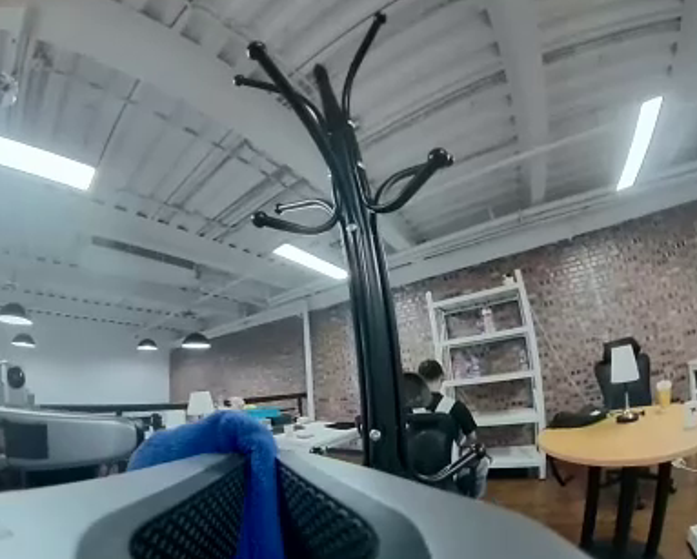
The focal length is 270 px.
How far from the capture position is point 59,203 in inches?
65.96

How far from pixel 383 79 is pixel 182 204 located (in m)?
2.132

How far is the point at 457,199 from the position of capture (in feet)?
10.796

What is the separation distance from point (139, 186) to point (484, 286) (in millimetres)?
3987

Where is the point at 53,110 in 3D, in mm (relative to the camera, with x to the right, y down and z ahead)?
(-1877, -1312, 1061)

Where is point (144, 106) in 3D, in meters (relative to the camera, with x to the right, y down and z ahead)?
(-1.282, -1.263, 1.406)

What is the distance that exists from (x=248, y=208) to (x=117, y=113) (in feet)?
5.167

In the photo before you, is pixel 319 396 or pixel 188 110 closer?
pixel 188 110

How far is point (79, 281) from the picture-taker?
2.865 m

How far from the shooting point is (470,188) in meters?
3.102

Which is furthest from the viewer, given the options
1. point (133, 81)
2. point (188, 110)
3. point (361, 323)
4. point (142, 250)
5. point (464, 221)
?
point (464, 221)

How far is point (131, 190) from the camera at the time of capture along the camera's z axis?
204.3 centimetres

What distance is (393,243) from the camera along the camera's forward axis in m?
3.332

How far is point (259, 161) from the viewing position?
7.264ft

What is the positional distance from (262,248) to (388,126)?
89.07 inches

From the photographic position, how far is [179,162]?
1965 mm

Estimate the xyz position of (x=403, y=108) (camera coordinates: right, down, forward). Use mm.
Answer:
(462, -1282, 2013)

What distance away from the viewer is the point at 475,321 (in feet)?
11.074

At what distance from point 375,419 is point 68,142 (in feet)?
8.807

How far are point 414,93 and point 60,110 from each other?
2.493 meters

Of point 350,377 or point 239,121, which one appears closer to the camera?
point 239,121

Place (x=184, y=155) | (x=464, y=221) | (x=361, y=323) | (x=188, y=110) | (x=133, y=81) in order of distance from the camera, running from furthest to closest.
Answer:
(x=464, y=221)
(x=184, y=155)
(x=188, y=110)
(x=133, y=81)
(x=361, y=323)

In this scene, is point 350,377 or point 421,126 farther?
point 350,377
